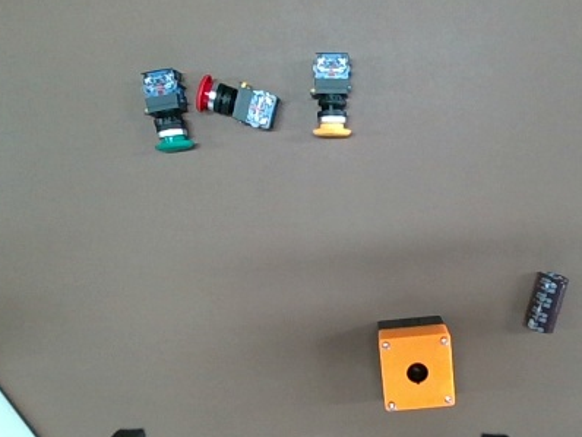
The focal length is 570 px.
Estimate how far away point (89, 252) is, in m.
0.618
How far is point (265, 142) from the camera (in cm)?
59.6
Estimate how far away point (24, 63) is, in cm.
58.4
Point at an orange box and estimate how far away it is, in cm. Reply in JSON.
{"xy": [416, 345], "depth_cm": 57.0}
